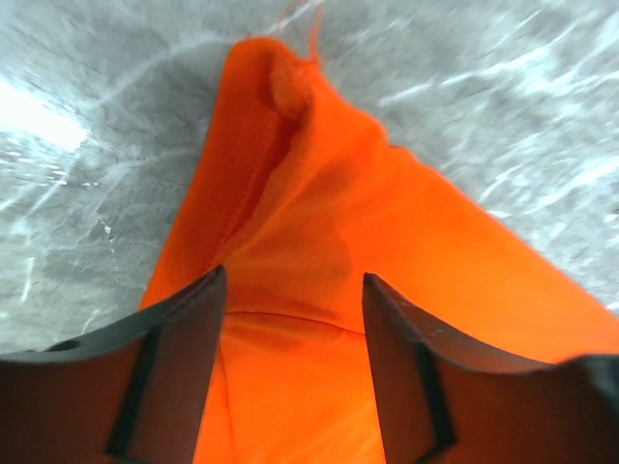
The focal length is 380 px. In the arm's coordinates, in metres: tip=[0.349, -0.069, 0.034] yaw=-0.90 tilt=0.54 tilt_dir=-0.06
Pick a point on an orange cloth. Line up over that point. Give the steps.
Orange cloth: at (304, 200)
Going straight down, the gripper lands at: (279, 257)
Gap right in the picture ≈ 0.011 m
Gap up in the picture ≈ 0.026 m
Picture right, in the arm's axes = (cos(yaw), sin(yaw)) = (cos(-0.90), sin(-0.90)) = (0.622, -0.783)
Picture up, in the arm's axes = (-sin(yaw), cos(yaw)) = (0.783, 0.622)
Move = gap right × picture right + gap up × picture up = 0.011 × (0.622, -0.783) + 0.026 × (0.783, 0.622) = (0.027, 0.008) m
Goal = tip + move = (0.349, -0.069) + (0.027, 0.008) = (0.376, -0.061) m
Distance to move = √(0.027² + 0.008²) = 0.028 m
Lined up before moving (within 0.02 m)? 0.028 ≥ 0.02, so no
